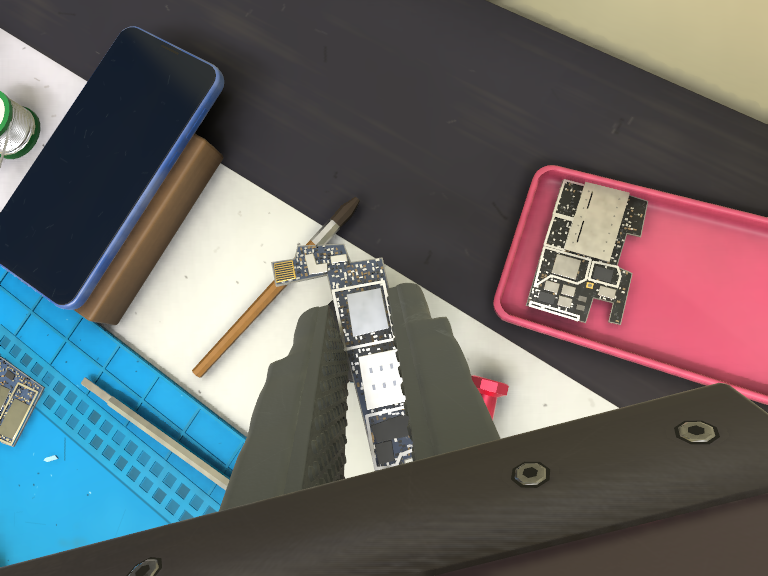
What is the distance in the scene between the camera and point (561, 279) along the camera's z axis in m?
0.247

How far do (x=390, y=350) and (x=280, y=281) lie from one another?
4.9 centimetres

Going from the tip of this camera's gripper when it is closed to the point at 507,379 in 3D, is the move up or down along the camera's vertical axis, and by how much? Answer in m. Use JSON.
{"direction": "down", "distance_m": 0.029}

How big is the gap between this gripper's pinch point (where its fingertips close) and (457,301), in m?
0.086

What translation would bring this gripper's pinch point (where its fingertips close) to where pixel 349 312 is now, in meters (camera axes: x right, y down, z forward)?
(-0.007, -0.005, 0.007)

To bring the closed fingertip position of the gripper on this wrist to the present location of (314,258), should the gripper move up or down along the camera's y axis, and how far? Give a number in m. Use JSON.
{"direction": "up", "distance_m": 0.025}

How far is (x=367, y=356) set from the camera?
187 mm

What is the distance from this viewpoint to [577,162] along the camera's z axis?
0.262 meters

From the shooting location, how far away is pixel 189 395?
271 millimetres

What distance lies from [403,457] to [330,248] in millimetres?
80

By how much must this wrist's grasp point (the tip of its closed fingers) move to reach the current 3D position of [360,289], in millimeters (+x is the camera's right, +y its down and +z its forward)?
(-3, -13, 10)

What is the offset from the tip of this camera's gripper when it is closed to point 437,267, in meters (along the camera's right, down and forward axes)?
(0.033, -0.024, 0.079)

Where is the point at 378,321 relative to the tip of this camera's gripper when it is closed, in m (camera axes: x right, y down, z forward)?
(0.004, -0.002, 0.005)

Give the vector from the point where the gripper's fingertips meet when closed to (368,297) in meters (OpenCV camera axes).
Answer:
(0.000, -0.010, 0.008)

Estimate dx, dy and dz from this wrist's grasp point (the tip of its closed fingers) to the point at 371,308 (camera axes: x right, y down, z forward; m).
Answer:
(0.001, -0.006, 0.007)

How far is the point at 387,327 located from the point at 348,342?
15mm

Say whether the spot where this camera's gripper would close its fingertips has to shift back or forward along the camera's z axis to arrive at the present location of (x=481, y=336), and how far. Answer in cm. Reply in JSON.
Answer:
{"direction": "forward", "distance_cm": 6.8}

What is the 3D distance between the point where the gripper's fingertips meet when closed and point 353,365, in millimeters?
15

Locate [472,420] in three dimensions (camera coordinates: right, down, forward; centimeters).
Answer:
(1.6, 2.4, 9.7)

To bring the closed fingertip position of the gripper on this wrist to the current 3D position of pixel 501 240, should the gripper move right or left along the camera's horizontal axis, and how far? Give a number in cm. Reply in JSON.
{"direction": "right", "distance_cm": 6.4}
